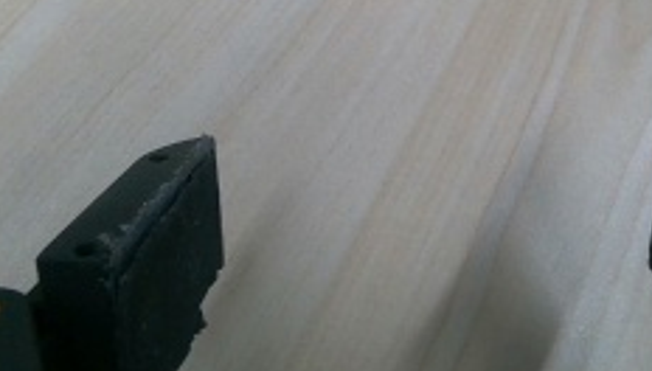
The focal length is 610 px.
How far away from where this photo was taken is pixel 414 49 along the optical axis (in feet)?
0.445

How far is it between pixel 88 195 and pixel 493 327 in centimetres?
8.3

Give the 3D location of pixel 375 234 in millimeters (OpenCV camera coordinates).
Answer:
(10, 10, 124)

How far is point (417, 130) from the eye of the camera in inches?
5.13

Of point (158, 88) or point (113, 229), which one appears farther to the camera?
point (158, 88)

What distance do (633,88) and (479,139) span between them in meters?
0.042

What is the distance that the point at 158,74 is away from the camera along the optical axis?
13.0cm

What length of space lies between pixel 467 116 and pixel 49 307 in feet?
0.304

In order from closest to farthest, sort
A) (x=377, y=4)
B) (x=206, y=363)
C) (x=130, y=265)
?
1. (x=130, y=265)
2. (x=206, y=363)
3. (x=377, y=4)

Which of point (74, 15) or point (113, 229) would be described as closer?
point (113, 229)

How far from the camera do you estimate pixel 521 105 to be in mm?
133

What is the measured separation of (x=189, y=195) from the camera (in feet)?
0.266

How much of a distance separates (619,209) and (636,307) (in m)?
0.021

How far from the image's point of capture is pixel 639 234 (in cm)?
12.6

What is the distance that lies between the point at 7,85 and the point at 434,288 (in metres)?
0.095

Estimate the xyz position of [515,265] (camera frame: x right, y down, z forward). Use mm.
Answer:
(39, 16, 123)

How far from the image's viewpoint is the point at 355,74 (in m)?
0.133

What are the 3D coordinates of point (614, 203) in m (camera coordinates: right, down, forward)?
(0.063, 0.004, 0.128)

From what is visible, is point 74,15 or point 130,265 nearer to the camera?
point 130,265

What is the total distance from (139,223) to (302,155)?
0.059 metres

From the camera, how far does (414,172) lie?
0.128m

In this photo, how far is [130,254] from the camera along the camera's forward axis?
6.8 cm

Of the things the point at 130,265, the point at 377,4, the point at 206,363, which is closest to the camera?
the point at 130,265
